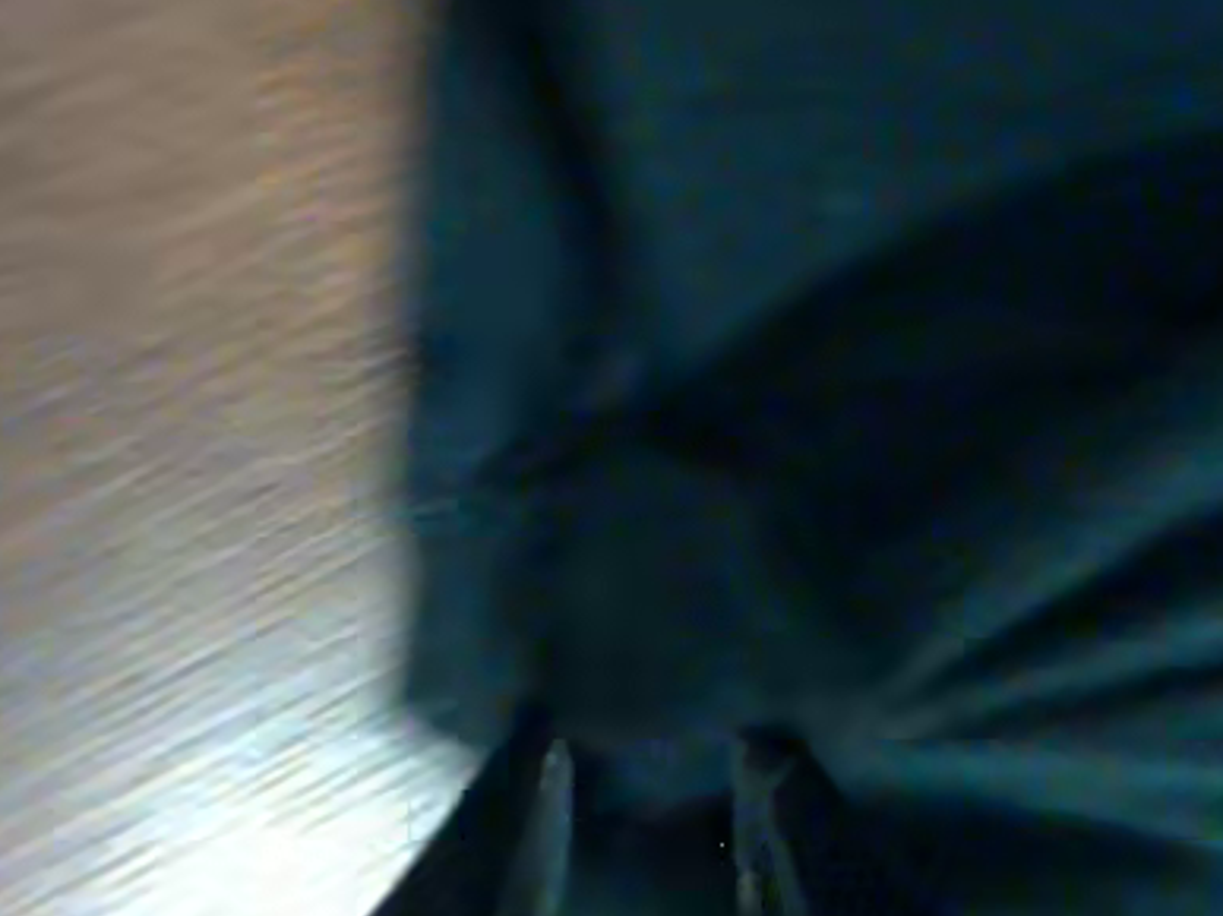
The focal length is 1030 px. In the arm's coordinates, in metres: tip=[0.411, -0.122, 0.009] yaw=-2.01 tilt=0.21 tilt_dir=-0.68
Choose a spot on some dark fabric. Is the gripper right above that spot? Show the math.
Dark fabric: pixel (1044, 431)
Where the gripper would land: (648, 687)
Gap right in the image ≈ 0.042 m
Gap up in the image ≈ 0.026 m
Image right, in the arm's axes = (cos(yaw), sin(yaw)) = (cos(-2.01), sin(-2.01)) = (-0.425, -0.905)
Image up, in the arm's axes = (-sin(yaw), cos(yaw)) = (0.905, -0.425)
Move = gap right * image right + gap up * image up = 0.042 * (-0.425, -0.905) + 0.026 * (0.905, -0.425) = (0.006, -0.049) m
New position = tip + move = (0.411, -0.122) + (0.006, -0.049) = (0.417, -0.171) m
Distance to move = sqrt(0.006^2 + (-0.049)^2) = 0.049 m
Lined up (within 0.02 m)? 0.049 >= 0.02, so no
